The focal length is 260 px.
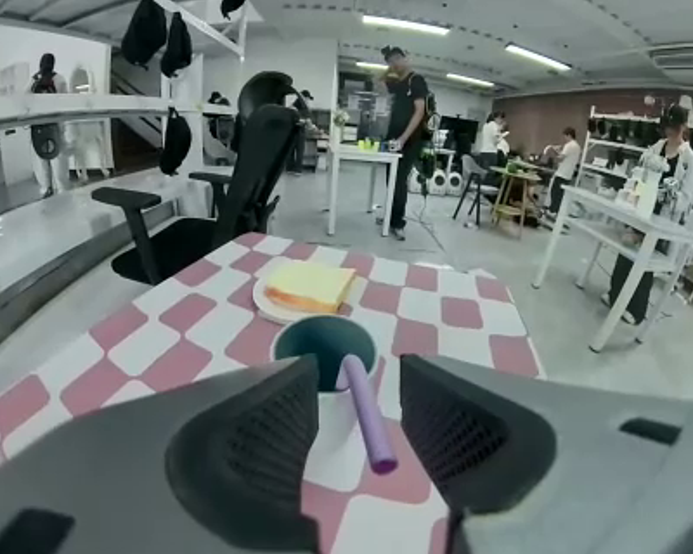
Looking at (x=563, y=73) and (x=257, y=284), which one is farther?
(x=563, y=73)

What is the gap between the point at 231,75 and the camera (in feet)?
11.805

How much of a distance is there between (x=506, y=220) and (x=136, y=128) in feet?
19.305

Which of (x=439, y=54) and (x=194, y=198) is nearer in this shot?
(x=194, y=198)

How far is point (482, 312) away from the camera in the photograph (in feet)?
1.455

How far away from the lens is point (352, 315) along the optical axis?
433mm

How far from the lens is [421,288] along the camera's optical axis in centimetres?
50.8

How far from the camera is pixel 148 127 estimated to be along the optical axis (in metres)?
3.253

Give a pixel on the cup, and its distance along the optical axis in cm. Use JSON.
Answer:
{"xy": [324, 343], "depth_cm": 25.8}

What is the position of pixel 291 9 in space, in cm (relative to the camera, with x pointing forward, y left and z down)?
(259.5, 85.0, -386.9)

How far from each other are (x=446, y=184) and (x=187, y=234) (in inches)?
153.47

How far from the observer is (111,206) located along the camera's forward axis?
0.711 meters

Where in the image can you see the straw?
(371, 416)

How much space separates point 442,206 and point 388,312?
10.697ft

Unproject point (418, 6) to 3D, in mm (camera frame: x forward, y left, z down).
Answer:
(2265, -954, -3533)

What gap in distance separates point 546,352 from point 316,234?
186.6 cm

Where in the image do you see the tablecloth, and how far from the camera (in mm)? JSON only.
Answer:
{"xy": [463, 314], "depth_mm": 441}

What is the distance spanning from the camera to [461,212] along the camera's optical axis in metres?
3.201

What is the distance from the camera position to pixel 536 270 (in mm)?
1972
